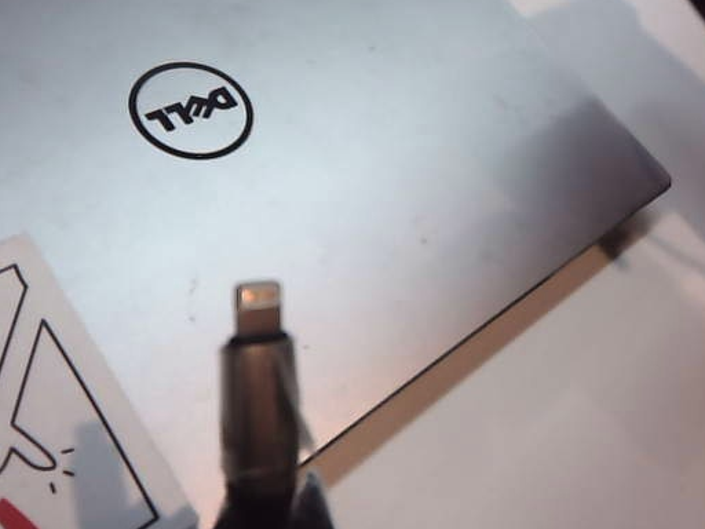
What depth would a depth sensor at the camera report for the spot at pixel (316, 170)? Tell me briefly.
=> Maybe 21.2 centimetres.
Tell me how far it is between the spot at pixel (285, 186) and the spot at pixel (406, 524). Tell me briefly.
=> Just about 11.1 centimetres.
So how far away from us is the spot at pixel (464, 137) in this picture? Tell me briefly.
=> It's 24.0 centimetres away.
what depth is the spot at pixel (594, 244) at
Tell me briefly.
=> The spot at pixel (594, 244) sits about 23.6 centimetres away.
